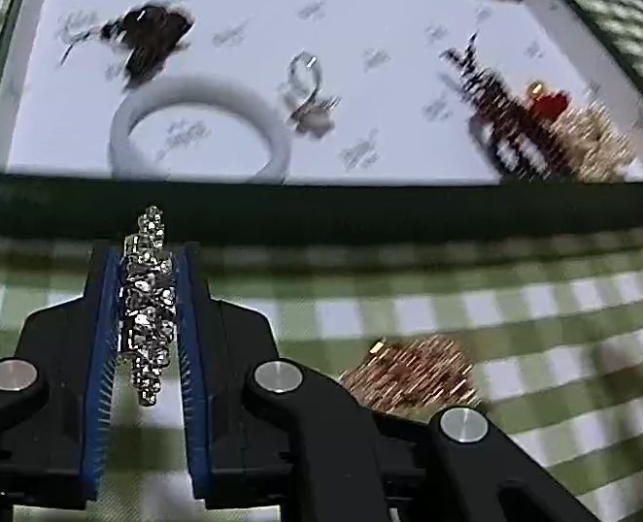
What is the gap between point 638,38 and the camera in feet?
1.425

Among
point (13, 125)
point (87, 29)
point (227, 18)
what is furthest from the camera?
point (227, 18)

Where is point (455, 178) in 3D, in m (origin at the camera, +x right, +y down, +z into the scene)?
(0.060, -0.034, 0.259)

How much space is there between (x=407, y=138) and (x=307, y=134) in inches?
1.90

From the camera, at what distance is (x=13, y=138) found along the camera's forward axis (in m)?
0.201

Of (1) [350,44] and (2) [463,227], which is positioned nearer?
(2) [463,227]

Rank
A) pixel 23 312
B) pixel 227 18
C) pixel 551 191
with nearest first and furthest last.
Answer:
pixel 23 312
pixel 551 191
pixel 227 18

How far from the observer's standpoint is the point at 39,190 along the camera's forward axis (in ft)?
0.527

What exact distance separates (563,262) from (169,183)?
0.173m

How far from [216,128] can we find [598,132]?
196mm

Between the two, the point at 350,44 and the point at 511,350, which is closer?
the point at 511,350

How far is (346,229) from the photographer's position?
21.0 cm

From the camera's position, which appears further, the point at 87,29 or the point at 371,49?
the point at 371,49

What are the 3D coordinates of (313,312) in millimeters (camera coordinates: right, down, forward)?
(-2, 17, 201)

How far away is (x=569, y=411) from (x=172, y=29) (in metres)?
0.236

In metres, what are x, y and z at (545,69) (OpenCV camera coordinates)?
(0.145, -0.107, 0.342)

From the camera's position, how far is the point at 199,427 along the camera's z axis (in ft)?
0.251

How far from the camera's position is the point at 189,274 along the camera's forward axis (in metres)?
0.106

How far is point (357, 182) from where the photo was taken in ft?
0.619

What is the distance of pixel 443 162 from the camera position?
263 millimetres

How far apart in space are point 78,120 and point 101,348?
0.535 feet

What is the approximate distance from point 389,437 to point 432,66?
26.5cm

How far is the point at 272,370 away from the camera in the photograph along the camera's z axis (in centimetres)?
8.2
